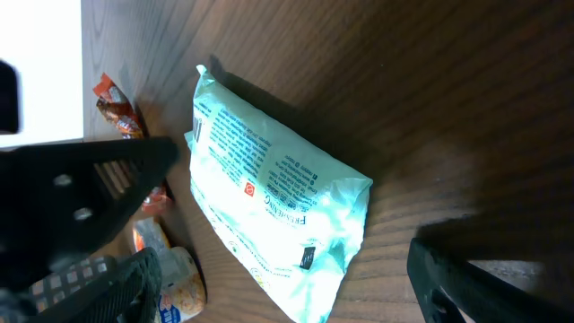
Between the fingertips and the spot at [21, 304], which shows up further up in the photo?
the fingertips
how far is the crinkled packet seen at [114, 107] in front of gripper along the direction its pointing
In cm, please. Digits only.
23.4
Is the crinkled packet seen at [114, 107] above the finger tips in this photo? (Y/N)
Y
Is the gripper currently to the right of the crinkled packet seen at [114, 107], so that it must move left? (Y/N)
Y
